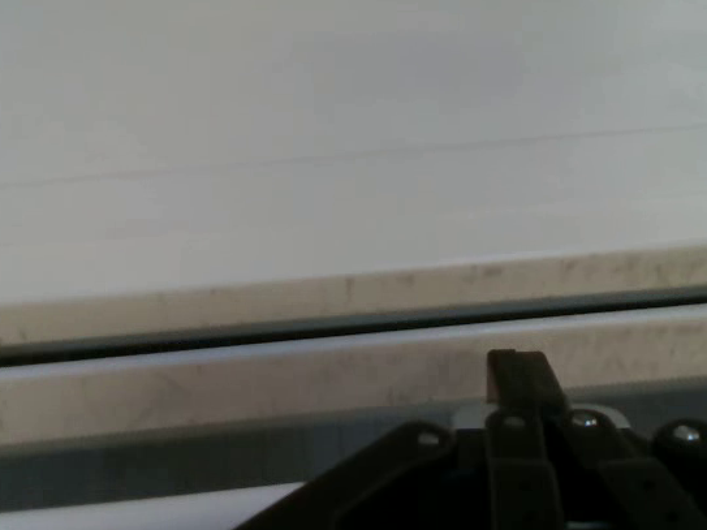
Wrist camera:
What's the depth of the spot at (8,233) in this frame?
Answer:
Looking through the camera, the spot at (8,233) is about 22.9 centimeters away.
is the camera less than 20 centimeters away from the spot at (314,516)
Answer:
Yes
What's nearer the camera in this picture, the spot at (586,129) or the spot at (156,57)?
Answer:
Of the two, the spot at (586,129) and the spot at (156,57), the one nearest the camera is the spot at (586,129).
